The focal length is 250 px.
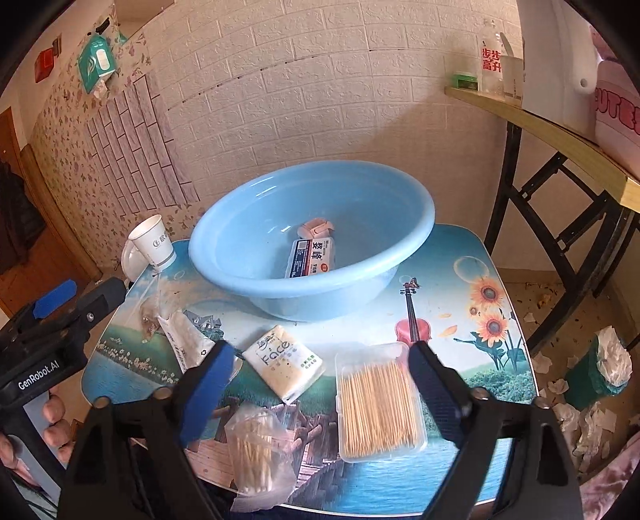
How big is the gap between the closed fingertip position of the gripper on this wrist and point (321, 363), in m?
0.071

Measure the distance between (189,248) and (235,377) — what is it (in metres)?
0.132

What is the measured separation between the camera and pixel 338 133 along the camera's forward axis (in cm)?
60.6

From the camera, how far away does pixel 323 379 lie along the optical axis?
201mm

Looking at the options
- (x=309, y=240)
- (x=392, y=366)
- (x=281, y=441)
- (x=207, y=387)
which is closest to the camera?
(x=207, y=387)

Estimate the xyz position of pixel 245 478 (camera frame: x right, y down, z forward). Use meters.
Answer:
(-0.055, 0.149, 0.127)

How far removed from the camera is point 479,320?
8.29 inches

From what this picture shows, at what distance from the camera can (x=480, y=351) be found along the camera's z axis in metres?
0.187

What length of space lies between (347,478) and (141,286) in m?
0.423

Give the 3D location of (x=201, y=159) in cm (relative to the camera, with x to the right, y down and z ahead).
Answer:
(-42.3, -40.7, 72.4)

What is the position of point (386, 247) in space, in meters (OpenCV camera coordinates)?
(0.077, -0.032, 0.279)

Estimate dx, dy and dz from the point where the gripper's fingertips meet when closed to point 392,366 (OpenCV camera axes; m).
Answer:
(0.060, 0.042, 0.064)

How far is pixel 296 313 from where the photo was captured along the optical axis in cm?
21.9

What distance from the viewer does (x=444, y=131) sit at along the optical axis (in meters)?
0.527

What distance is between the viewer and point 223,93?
542 millimetres

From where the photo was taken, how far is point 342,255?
1.011ft

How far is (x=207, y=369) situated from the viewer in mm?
76

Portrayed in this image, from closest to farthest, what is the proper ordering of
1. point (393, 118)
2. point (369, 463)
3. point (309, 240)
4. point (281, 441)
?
point (369, 463) < point (281, 441) < point (309, 240) < point (393, 118)

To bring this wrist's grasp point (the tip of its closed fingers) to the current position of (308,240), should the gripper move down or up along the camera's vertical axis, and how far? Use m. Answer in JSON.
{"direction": "up", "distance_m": 0.079}

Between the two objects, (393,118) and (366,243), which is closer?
(366,243)

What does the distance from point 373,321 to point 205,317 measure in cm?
19.7

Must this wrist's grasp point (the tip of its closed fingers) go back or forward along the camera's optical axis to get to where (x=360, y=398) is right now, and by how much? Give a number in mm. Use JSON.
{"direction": "forward", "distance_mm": 44}

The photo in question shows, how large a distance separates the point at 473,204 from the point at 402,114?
362 mm

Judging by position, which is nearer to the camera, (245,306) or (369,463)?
(369,463)

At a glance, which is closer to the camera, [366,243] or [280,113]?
[366,243]

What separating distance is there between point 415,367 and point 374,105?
0.661 metres

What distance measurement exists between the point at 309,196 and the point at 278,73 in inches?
18.41
